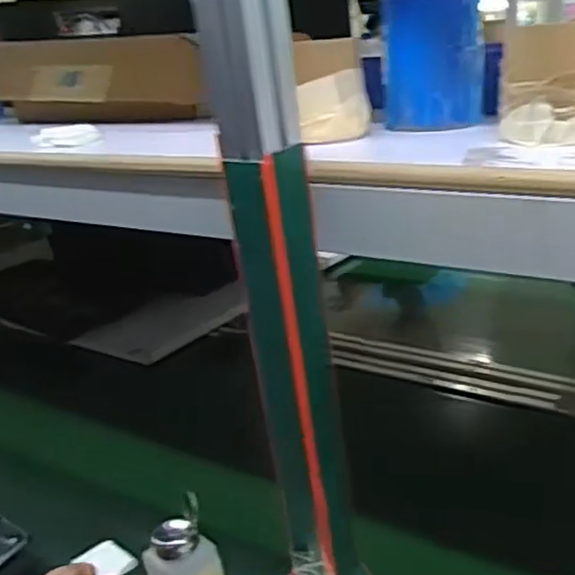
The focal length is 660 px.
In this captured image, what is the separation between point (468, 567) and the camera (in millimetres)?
798

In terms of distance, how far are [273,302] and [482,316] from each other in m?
1.68

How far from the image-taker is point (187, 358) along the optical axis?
1263mm

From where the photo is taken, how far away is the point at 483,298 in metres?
2.02

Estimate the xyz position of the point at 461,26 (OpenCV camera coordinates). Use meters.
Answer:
(0.146, -0.210, 0.551)

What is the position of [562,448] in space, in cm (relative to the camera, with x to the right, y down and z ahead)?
(37.1, 21.7, 82.4)

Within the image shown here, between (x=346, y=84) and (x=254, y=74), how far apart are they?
0.14m

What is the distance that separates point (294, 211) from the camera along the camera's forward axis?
0.47 m

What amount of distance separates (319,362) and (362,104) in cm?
22.1

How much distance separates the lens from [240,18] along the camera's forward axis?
42.4 cm

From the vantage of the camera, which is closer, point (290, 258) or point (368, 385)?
point (290, 258)

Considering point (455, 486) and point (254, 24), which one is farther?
point (455, 486)

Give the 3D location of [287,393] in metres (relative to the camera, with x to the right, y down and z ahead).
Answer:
(0.002, 0.083, 0.508)

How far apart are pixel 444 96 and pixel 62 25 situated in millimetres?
1112

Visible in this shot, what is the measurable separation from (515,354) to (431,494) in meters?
1.33

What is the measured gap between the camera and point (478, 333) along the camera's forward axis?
2.06 m

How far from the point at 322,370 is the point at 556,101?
0.26 meters

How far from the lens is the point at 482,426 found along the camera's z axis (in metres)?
0.85

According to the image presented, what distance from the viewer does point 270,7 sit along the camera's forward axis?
17.15 inches

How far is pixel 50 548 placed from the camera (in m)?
0.71
